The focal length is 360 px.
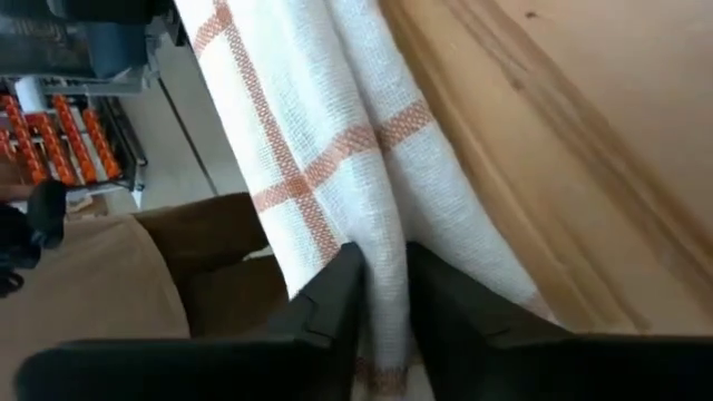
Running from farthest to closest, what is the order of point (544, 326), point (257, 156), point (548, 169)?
point (257, 156) > point (548, 169) > point (544, 326)

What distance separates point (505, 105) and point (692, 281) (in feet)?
0.17

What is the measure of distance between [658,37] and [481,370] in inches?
2.60

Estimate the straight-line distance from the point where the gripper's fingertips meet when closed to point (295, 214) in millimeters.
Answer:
32

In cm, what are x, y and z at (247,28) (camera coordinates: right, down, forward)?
(-3.3, -5.4, 11.1)

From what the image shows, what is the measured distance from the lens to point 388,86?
9.6 centimetres

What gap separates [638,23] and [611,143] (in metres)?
0.02

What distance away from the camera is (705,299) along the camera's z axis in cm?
6.9

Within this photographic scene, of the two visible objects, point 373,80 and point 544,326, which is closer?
point 544,326

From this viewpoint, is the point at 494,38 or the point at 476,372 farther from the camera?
the point at 494,38

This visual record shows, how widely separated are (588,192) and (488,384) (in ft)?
0.15

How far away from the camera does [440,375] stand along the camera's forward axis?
8.0 centimetres

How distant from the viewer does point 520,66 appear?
81 millimetres

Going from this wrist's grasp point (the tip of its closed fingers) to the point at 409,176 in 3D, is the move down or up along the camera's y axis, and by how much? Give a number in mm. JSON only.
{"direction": "up", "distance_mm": 25}

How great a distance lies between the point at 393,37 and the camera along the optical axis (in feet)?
0.33

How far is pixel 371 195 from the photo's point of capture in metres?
0.09

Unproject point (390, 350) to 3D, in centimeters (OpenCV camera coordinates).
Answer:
(0.9, 3.8, 9.3)

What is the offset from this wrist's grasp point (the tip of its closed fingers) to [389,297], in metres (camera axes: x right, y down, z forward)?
(-0.002, 0.006, -0.018)

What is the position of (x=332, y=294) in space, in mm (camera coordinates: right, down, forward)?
(-4, 18, 72)

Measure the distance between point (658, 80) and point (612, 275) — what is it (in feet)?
0.14

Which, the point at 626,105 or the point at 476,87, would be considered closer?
the point at 626,105

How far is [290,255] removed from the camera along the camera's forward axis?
0.373 ft

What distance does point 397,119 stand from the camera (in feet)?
0.32

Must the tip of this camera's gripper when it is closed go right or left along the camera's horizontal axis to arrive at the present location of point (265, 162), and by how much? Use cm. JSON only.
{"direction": "left", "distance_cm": 3.9}

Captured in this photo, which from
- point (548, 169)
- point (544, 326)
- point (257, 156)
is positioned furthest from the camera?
point (257, 156)

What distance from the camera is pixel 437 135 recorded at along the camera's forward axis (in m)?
0.10
